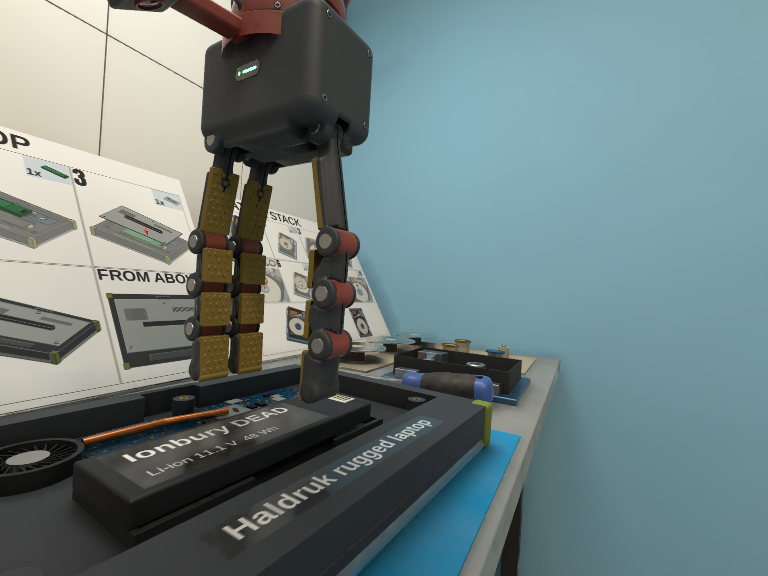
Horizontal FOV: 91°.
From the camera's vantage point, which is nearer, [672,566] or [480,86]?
[672,566]

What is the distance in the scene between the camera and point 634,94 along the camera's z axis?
0.730 metres

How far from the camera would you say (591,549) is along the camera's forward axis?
739 mm

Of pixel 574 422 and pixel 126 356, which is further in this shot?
pixel 574 422

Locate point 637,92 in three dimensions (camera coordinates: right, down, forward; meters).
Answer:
(0.491, -0.378, 0.728)

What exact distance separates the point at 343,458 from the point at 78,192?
450 millimetres

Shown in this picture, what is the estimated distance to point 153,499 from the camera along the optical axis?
14.4cm

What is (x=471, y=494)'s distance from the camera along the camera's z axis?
0.727 feet

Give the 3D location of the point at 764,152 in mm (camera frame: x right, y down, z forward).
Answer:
(647, -231, 640)

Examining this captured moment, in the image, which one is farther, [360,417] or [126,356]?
[126,356]

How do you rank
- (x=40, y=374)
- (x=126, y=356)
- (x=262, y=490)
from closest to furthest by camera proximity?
(x=262, y=490) → (x=40, y=374) → (x=126, y=356)

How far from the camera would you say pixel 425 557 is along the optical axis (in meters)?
0.167

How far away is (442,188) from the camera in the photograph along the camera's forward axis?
35.71 inches

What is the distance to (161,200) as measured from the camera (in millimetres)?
520

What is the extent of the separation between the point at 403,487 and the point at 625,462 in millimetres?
740

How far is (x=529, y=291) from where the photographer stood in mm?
808

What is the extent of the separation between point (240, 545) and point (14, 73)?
62.0 cm

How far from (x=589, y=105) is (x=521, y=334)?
1.606 feet

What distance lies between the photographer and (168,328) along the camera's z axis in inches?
17.30

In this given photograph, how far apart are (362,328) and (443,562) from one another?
26.05 inches

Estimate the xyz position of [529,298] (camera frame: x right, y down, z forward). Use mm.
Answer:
(312, 23, 807)

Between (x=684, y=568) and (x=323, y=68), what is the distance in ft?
3.163

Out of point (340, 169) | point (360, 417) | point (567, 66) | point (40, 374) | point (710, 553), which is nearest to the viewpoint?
point (340, 169)
